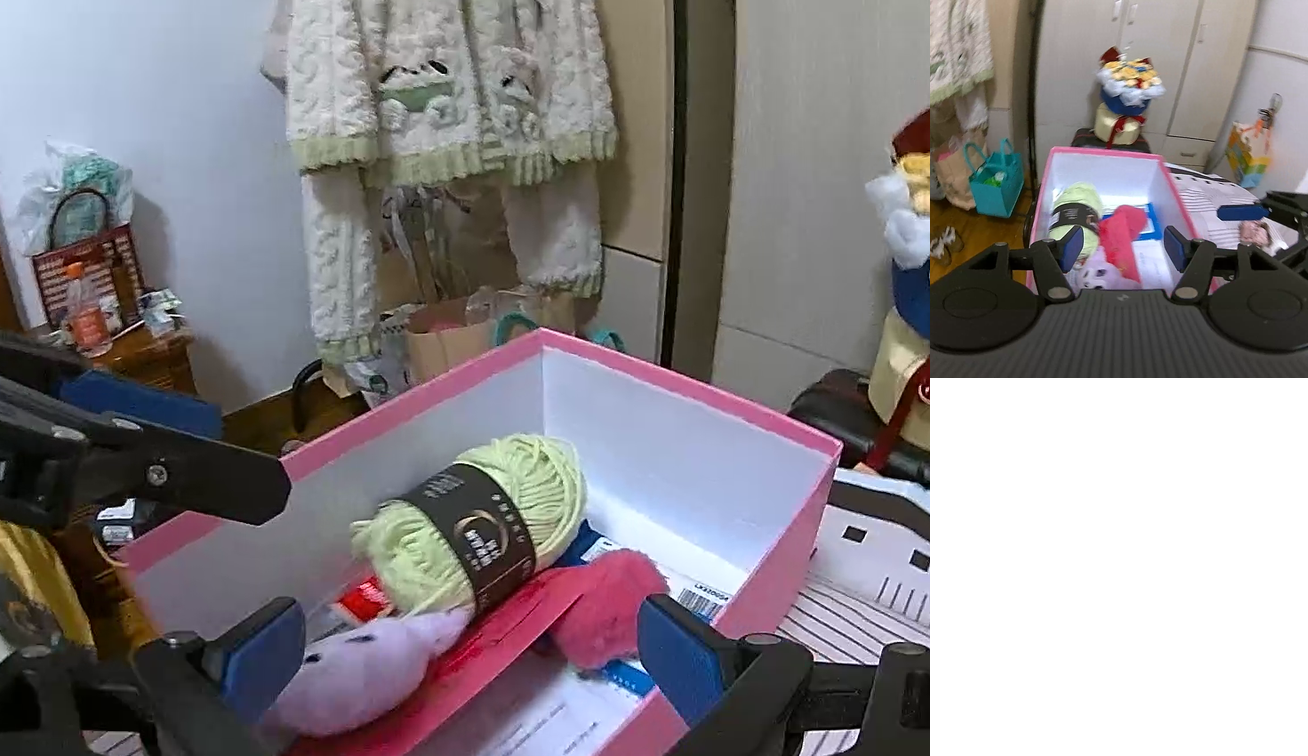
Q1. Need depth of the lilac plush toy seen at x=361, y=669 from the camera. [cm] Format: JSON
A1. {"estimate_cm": 25.6}

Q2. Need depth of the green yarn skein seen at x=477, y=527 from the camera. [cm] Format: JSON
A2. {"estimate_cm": 32.2}

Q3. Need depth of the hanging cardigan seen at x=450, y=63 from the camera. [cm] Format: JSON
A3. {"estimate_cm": 94.4}

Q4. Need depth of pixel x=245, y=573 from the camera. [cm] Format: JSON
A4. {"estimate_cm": 31.1}

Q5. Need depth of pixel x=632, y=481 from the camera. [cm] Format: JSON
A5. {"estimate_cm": 41.2}

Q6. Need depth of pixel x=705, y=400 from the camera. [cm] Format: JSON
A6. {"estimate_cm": 34.9}

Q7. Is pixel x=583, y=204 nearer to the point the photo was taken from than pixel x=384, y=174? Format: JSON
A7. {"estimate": false}

